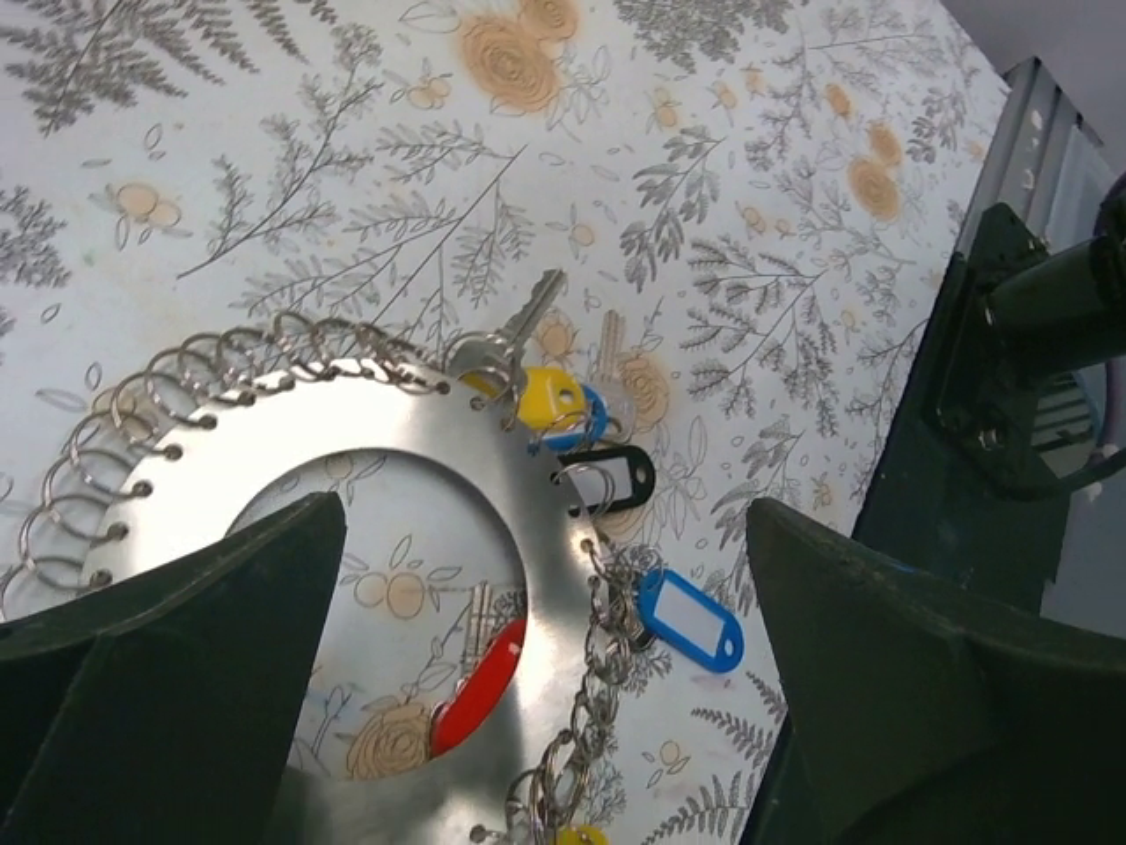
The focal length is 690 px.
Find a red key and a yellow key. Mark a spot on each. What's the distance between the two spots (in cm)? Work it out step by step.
Red key: pixel (486, 685), depth ≈ 19.3 cm
Yellow key: pixel (553, 404), depth ≈ 23.1 cm
Difference across the image ≈ 8.2 cm
Depth difference = 23.1 − 19.3 = 3.8 cm
Distance = √(difference across the image² + depth difference²) = √(8.2² + 3.8²) = 9.0 cm
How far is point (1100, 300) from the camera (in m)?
0.33
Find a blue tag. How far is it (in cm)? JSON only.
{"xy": [687, 617], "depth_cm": 23.8}
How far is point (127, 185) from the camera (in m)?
0.19
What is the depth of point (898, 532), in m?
0.31
